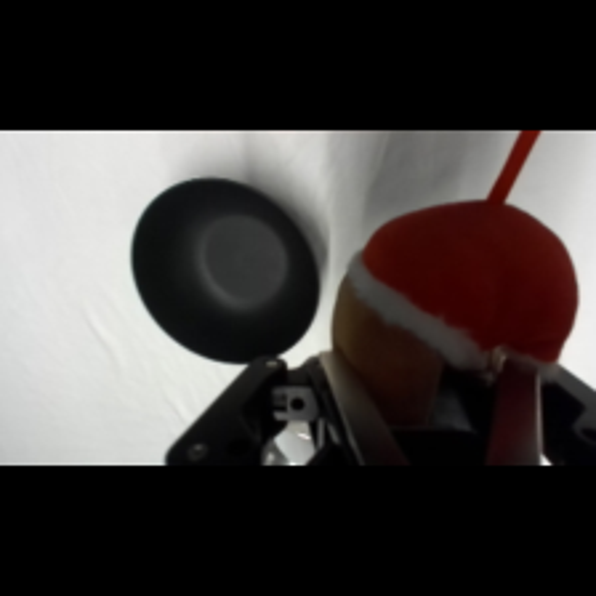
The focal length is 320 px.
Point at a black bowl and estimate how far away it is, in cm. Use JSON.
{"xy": [219, 267], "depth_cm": 34.2}
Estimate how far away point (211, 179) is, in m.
0.256
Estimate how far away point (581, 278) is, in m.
0.285
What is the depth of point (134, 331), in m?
0.406
